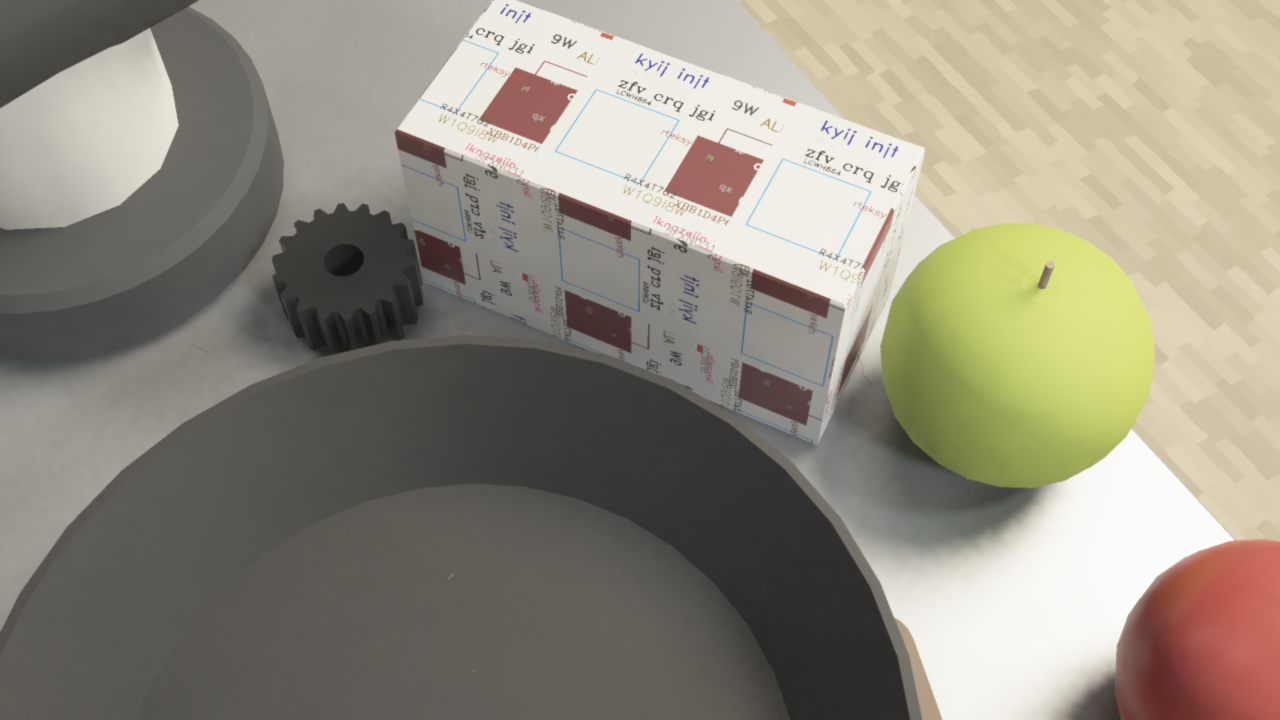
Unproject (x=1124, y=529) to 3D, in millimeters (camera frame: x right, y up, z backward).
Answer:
(146, -51, -467)

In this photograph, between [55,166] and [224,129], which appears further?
[224,129]

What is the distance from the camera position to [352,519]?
46.2cm

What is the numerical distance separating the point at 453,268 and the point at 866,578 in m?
0.173

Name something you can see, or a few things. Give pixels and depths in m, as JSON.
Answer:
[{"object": "box", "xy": [657, 212], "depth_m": 0.433}]

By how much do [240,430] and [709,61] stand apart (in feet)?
0.750

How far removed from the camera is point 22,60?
1.354ft

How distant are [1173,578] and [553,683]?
0.170 m

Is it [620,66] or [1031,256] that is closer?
[1031,256]

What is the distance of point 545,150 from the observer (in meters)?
0.444

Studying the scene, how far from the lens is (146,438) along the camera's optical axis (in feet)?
1.585

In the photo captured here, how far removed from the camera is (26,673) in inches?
15.83

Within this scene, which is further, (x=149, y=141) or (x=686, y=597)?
(x=149, y=141)

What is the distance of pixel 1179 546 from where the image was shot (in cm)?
46.5

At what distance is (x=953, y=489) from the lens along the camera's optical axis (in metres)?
0.474

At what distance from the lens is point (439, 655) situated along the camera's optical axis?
44.0cm

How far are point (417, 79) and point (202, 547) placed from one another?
0.658 ft

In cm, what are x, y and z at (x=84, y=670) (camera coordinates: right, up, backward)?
(-14.9, -8.4, -41.7)
